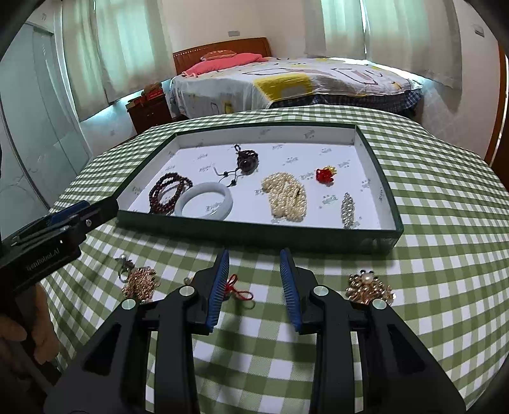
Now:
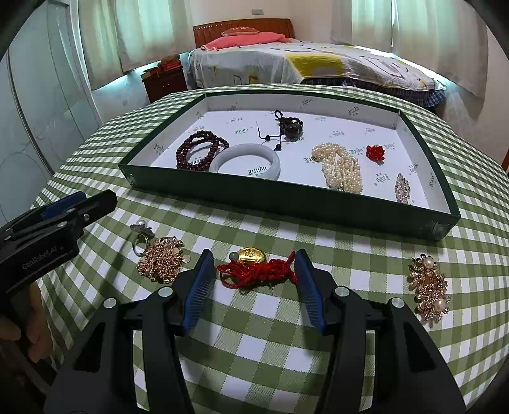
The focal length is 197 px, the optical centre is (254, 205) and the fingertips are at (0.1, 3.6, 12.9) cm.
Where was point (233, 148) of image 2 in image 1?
[194, 188]
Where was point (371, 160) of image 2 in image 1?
[320, 183]
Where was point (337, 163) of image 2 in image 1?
[284, 191]
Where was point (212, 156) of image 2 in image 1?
[178, 195]
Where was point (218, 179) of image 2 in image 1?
[180, 220]
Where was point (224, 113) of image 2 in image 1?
[192, 150]
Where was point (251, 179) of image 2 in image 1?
[203, 220]
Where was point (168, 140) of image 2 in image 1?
[144, 181]
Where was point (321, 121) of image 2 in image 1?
[278, 149]
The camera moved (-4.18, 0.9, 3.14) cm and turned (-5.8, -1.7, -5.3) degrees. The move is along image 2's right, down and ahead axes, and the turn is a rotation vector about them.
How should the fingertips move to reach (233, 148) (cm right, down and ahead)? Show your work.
In image 1: (194, 188)
Lens distortion: small
Corrected for the turn = (194, 188) rotated by (5.8, 1.7, 5.3) degrees = (202, 163)
Parallax in x = 202 - 233 = -31 px
Pixels from centre = 202 - 254 = -52 px
Depth = (focal length * move right - pixels from centre * move ahead) / parallax = (197 * (-4.18) - (-52) * 3.14) / (-31) = (-823.46 - (-163.28)) / (-31) = -660.18 / (-31) = 21.3 cm
Right of the camera ~ -2.4 cm
Down from the camera ~ -6.3 cm
Offset = (right, down, depth) - fingertips = (-2.4, -6.3, 21.3) - (0.1, 3.6, 12.9) = (-2.5, -9.9, 8.4) cm
If I closed now, would that point be between the fingertips? no
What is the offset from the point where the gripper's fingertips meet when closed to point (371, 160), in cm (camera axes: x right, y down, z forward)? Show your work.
In image 1: (320, 183)
Lens distortion: too large to triangulate
Depth by eye ~ 18.8 cm
Right of the camera ~ 13.0 cm
Down from the camera ~ -5.0 cm
Offset = (right, down, depth) - fingertips = (13.0, -5.0, 18.8) - (0.1, 3.6, 12.9) = (12.9, -8.6, 5.9) cm
If I closed now, would that point be between the fingertips? no
